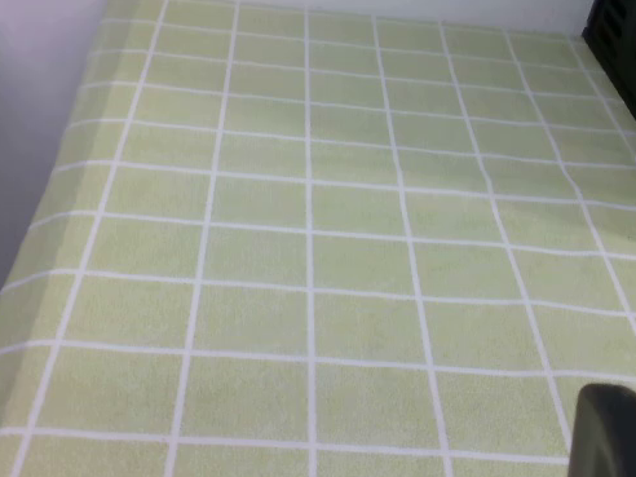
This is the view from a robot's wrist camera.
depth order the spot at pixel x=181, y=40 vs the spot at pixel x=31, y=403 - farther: the spot at pixel x=181, y=40
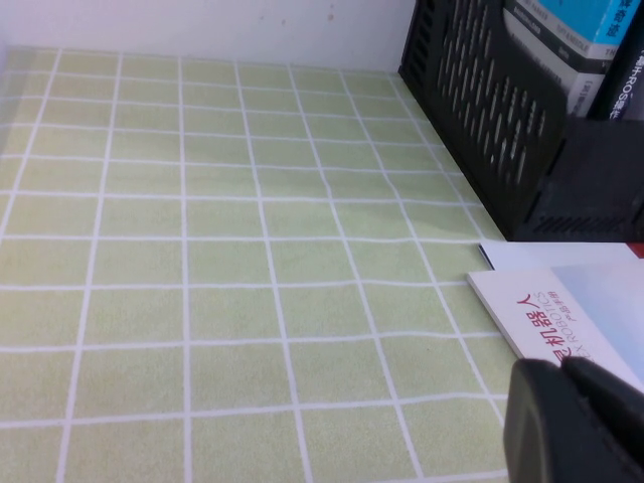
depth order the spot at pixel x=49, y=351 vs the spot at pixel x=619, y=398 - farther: the spot at pixel x=49, y=351
